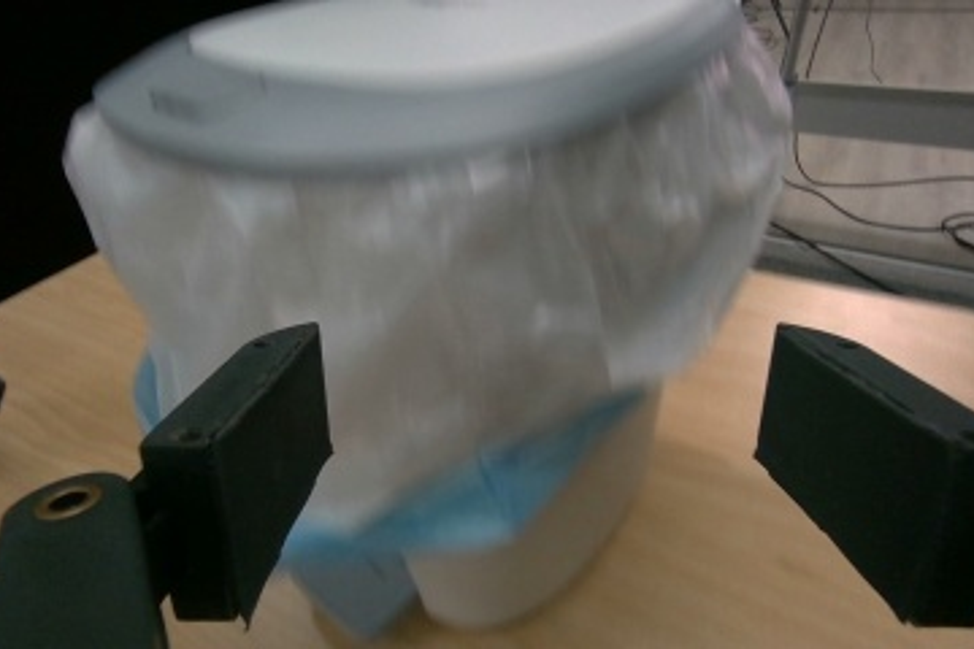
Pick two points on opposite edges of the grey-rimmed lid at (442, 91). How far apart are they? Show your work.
Real size ≈ 16.5 cm
Edges: (101, 111), (685, 78)
Apparent size = sqrt((685 - 101)^2 + (111 - 78)^2) = 585 px
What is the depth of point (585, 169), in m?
0.144
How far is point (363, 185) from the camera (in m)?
0.131
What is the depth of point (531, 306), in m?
0.150
